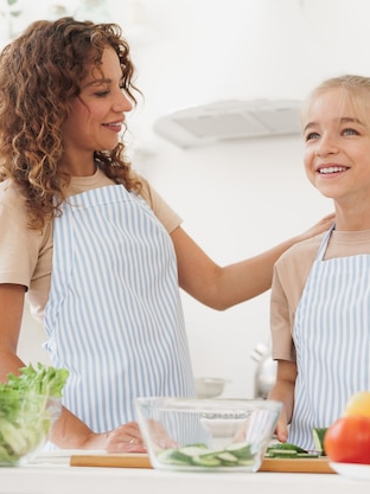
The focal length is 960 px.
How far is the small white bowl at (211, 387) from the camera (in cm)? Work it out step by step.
Endpoints: (194, 382), (227, 382)
True size ≈ 8.7 cm
Apparent size = 227 - 194 = 33 px
Depth = focal length * true size / apparent size = 960 * 8.7 / 33 = 253.1 cm
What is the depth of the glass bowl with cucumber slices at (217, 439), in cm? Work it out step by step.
Endpoints: (135, 414), (278, 418)
True size ≈ 14.1 cm
Apparent size = sqrt((278 - 135)^2 + (418 - 414)^2) = 143 px
Depth = focal length * true size / apparent size = 960 * 14.1 / 143 = 94.7 cm
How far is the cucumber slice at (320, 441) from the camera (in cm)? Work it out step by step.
Endpoints: (324, 427), (322, 456)
True size ≈ 3.2 cm
Apparent size = sqrt((324 - 322)^2 + (456 - 427)^2) = 29 px
Depth = focal length * true size / apparent size = 960 * 3.2 / 29 = 105.9 cm
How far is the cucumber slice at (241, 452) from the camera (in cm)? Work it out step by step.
Endpoints: (225, 450), (251, 446)
True size ≈ 2.5 cm
Apparent size = sqrt((251 - 225)^2 + (450 - 446)^2) = 26 px
Depth = focal length * true size / apparent size = 960 * 2.5 / 26 = 92.3 cm
